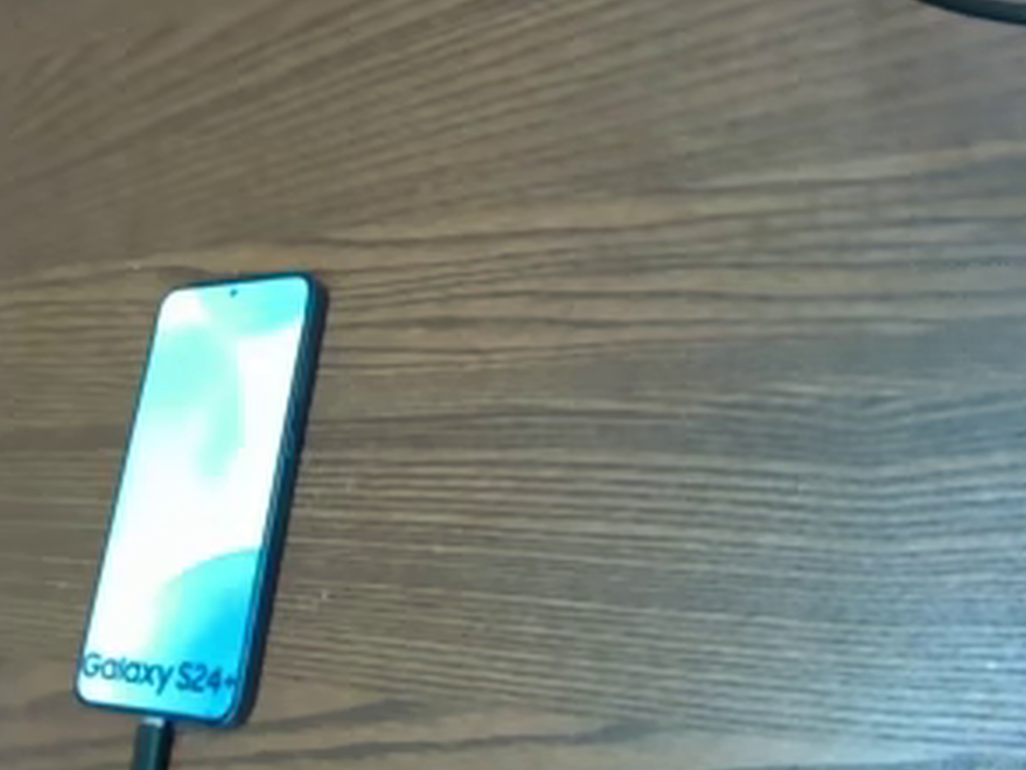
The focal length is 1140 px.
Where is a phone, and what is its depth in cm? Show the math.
Location: (201, 509)
Opposite edges: (158, 715), (250, 277)
Span in the image = √((250 - 158)² + (715 - 277)²) = 448 px
Physical span ≈ 15.8 cm
Depth = focal length · physical span / span in the image = 1140 · 15.8 / 448 = 40.2 cm
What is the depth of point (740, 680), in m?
0.296
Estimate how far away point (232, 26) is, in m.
0.487
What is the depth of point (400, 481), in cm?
36.8
